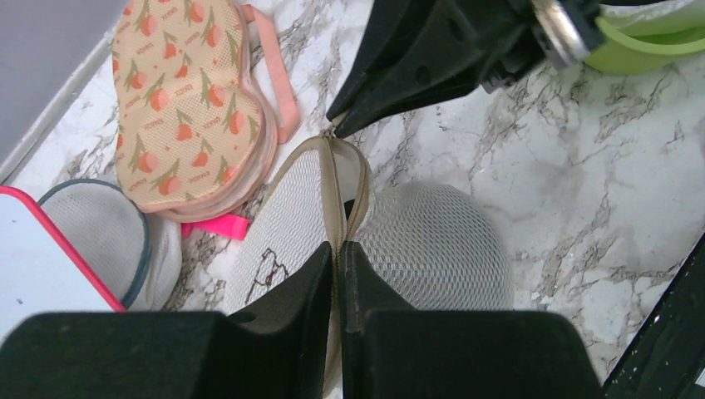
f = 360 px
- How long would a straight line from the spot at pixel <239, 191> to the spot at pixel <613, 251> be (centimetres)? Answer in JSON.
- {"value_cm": 37.4}
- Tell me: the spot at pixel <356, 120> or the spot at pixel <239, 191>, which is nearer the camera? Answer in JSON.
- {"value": "spot at pixel <356, 120>"}
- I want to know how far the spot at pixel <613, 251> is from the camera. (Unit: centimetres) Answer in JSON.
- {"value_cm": 32.8}
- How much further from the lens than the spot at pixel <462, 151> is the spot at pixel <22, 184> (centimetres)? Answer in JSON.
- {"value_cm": 11.8}
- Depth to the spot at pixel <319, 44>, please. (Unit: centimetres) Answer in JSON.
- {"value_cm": 43.5}
